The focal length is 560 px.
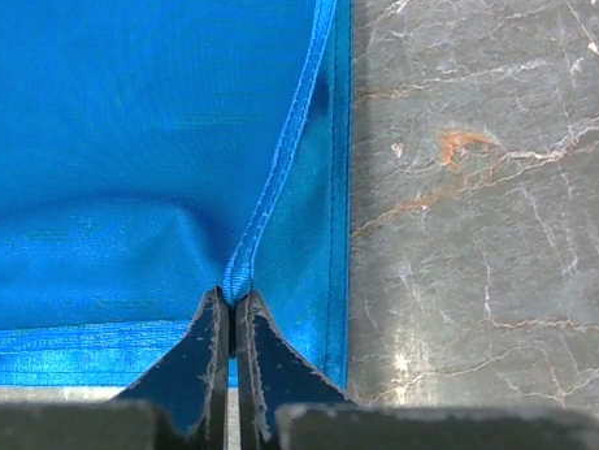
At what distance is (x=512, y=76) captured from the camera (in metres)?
0.203

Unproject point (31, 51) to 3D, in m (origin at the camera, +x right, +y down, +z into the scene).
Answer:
(-0.106, -0.069, 0.213)

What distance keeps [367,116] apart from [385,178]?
24 millimetres

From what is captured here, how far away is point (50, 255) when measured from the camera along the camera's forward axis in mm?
205

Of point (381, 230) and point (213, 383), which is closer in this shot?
point (213, 383)

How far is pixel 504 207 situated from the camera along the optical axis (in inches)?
7.79

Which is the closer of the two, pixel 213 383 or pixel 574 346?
pixel 213 383

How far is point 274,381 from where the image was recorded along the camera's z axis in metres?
0.085

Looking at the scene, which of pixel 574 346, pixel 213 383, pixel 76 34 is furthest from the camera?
pixel 76 34

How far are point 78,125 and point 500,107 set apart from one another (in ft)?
0.504

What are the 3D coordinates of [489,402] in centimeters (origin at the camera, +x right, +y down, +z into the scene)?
(6.2, 5.9, 19.1)

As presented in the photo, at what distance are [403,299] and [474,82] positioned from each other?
80 millimetres

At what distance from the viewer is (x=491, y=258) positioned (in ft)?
0.644

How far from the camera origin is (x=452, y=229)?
0.198m

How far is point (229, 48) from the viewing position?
206mm

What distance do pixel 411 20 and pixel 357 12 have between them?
0.019 m

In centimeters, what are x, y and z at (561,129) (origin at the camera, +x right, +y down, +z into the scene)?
(8.8, -3.2, 19.9)

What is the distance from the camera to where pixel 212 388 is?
0.269ft

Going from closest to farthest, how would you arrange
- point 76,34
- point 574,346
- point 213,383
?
point 213,383
point 574,346
point 76,34

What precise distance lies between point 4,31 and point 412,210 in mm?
173

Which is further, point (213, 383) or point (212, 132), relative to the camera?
point (212, 132)

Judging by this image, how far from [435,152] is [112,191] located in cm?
11.8

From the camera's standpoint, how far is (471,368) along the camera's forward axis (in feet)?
0.632
